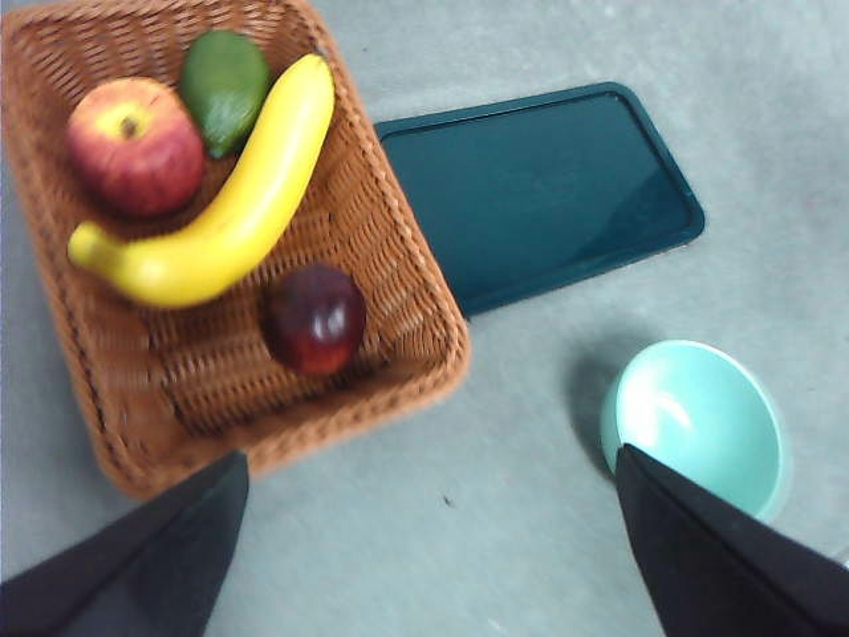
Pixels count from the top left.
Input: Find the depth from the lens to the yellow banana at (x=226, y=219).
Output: approx. 13.4 in
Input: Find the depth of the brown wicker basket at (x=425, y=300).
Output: approx. 14.1 in
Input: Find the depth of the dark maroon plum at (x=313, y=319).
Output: approx. 12.5 in
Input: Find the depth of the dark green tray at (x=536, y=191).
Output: approx. 18.8 in
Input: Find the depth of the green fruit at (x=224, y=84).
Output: approx. 14.2 in
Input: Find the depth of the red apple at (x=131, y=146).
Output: approx. 12.4 in
